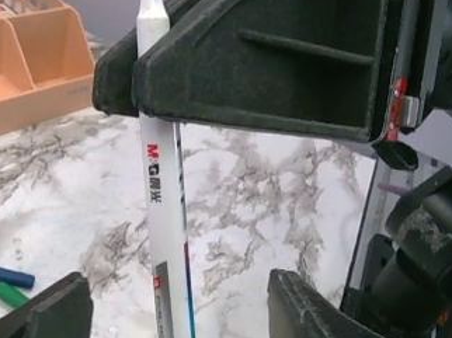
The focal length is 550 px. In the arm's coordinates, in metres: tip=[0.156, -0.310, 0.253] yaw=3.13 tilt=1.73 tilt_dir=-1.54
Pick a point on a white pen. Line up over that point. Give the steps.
White pen: pixel (163, 164)
Spot straight below the gripper: (177, 283)
Error right in the picture ≈ -0.011 m
Error up in the picture ≈ 0.011 m
Picture right, in the arm's axes = (cos(yaw), sin(yaw)) = (cos(3.13), sin(3.13)) = (-1.000, 0.012)
Picture up, in the arm's axes = (-sin(yaw), cos(yaw)) = (-0.012, -1.000)
Move = error right × picture right + error up × picture up = -0.011 × (-1.000, 0.012) + 0.011 × (-0.012, -1.000) = (0.011, -0.011) m
Target = tip + move = (0.156, -0.310) + (0.011, -0.011) = (0.167, -0.321) m
Distance to move = √(0.011² + (-0.011)²) = 0.016 m
Lined up to begin with (within 0.02 m)? 0.016 < 0.02, so yes
